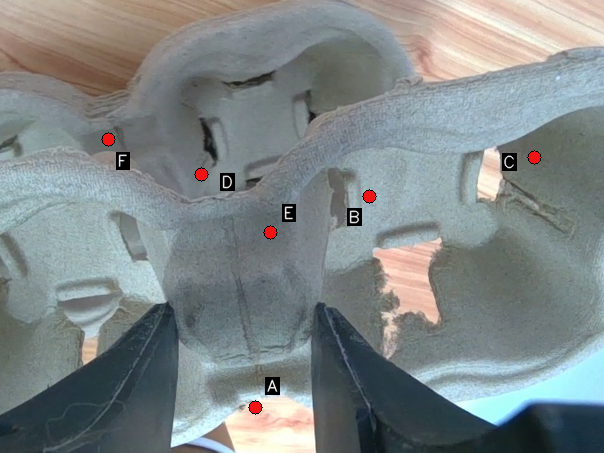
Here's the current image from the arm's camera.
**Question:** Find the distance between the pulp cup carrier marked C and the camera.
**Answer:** Roughly 16 cm.

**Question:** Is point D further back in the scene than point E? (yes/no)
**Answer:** yes

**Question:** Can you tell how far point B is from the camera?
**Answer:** Somewhere near 17 cm.

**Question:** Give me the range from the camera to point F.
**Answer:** It's 20 cm away.

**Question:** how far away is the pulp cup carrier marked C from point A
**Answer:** Straight line: 26 cm.

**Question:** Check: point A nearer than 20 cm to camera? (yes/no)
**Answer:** no

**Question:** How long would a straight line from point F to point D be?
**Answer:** 5 cm

